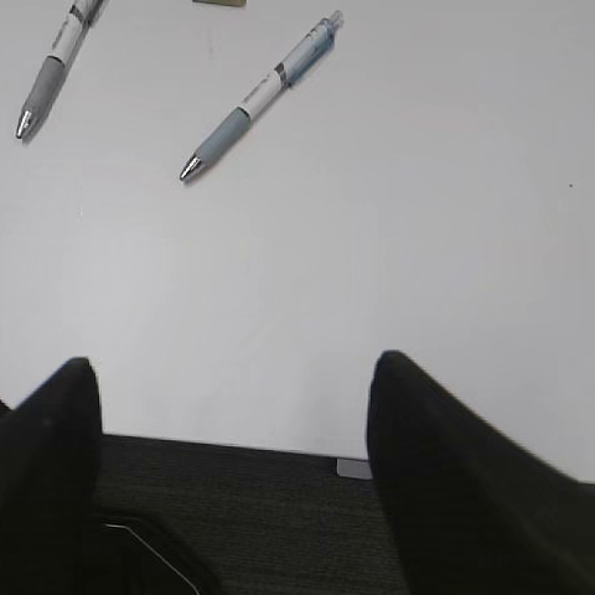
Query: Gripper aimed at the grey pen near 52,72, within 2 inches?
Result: no
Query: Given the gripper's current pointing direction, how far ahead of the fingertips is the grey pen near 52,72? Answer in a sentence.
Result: The gripper's remaining advance to be level with the grey pen near 52,72 is 11 inches.
